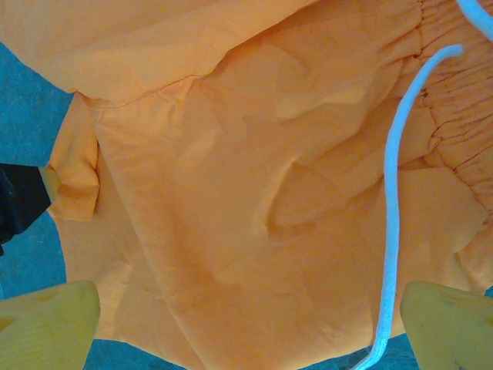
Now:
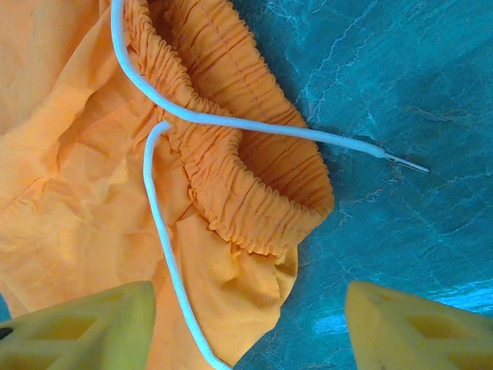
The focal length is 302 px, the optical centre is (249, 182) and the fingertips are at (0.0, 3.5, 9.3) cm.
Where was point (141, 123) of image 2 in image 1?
[379, 44]
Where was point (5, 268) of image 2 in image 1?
[117, 160]
